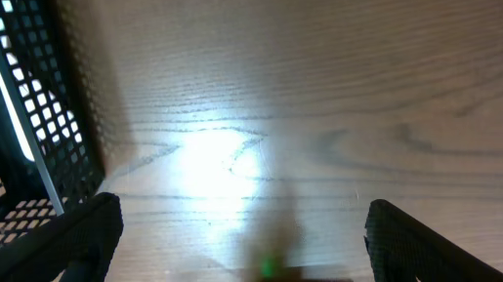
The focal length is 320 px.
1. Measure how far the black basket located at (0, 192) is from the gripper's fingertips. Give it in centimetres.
Approximately 34.3 cm
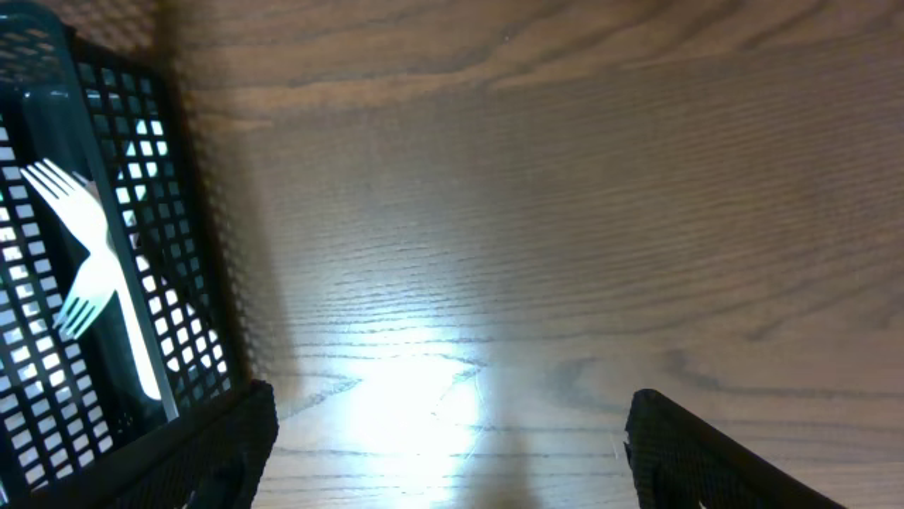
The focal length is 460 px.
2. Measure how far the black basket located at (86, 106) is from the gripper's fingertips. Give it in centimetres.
Approximately 23.2 cm
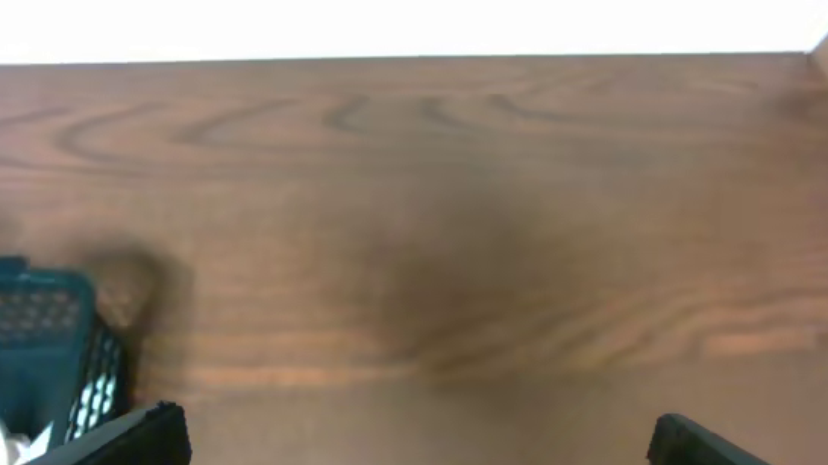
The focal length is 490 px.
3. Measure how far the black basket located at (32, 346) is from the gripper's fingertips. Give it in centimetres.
Approximately 36.3 cm
